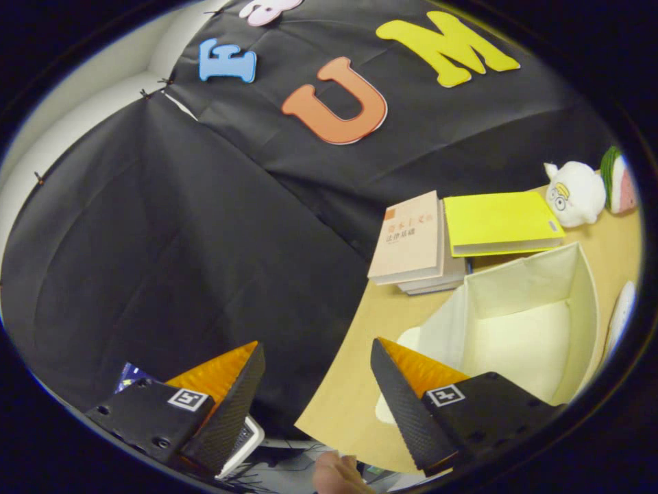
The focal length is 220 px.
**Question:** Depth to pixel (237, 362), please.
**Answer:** Approx. 0.103 m.

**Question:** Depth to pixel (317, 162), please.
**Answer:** Approx. 0.731 m.

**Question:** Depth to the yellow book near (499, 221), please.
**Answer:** Approx. 0.370 m.

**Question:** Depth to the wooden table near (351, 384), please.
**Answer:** Approx. 0.413 m.

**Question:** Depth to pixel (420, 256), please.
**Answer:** Approx. 0.430 m.

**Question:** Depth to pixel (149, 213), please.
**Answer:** Approx. 0.583 m.

